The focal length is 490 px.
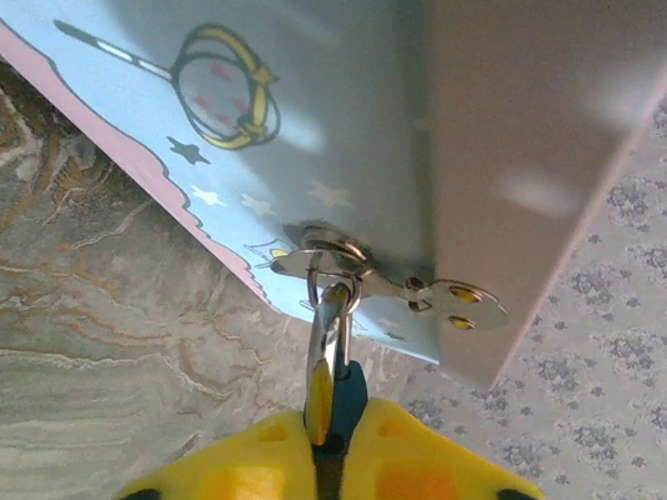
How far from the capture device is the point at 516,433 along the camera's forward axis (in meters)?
0.620

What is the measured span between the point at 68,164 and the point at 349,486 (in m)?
0.078

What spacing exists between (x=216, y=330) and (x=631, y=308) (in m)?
0.589

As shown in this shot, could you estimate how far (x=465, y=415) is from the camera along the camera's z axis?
2.106 ft

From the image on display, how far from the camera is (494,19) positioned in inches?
1.55

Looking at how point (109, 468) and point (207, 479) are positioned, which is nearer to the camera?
point (207, 479)

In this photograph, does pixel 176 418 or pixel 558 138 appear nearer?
pixel 558 138

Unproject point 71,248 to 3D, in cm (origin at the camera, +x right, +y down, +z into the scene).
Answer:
(-5.5, 0.0, 10.1)

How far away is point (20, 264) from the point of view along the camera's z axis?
0.302ft

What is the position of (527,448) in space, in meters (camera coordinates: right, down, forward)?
(0.243, 0.248, 0.613)

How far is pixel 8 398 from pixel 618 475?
0.669 metres

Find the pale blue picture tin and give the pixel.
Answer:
[290,79]

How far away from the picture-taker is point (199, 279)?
146 mm

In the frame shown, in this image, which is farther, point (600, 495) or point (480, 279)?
point (600, 495)

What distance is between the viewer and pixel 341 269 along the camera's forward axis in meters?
0.095

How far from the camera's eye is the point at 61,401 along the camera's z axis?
0.372 ft

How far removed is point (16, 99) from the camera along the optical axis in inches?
3.20

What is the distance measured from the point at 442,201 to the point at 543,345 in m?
0.625
